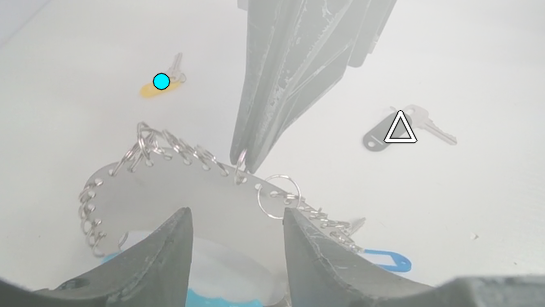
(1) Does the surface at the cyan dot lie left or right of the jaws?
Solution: left
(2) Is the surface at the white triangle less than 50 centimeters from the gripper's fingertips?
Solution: yep
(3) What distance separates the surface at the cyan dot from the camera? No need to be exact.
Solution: About 40 centimeters from the camera.
